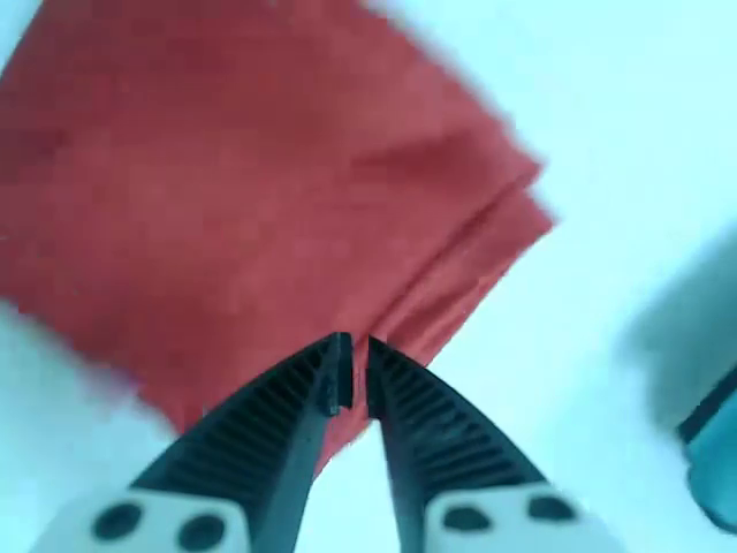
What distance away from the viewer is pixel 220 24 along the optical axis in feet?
0.574

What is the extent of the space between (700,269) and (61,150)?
242mm

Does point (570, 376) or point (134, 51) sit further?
point (570, 376)

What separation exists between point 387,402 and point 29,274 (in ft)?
0.526

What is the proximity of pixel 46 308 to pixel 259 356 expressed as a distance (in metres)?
0.082

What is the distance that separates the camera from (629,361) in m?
0.212

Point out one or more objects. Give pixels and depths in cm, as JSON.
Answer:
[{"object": "red shirt", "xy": [232, 196], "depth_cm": 19.0}]

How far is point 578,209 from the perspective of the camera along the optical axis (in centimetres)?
19.7

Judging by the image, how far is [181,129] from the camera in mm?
184

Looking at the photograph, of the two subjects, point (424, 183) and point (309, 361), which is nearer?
point (309, 361)

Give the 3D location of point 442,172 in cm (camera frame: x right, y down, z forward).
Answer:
(2.3, -3.9, 19.1)

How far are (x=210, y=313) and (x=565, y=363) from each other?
0.470ft

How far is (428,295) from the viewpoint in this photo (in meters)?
0.201

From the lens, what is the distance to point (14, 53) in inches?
6.88

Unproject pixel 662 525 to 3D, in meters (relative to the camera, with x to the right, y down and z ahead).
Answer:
(0.125, 0.110, 0.230)

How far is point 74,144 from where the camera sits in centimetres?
18.4

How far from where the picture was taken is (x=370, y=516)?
227 millimetres
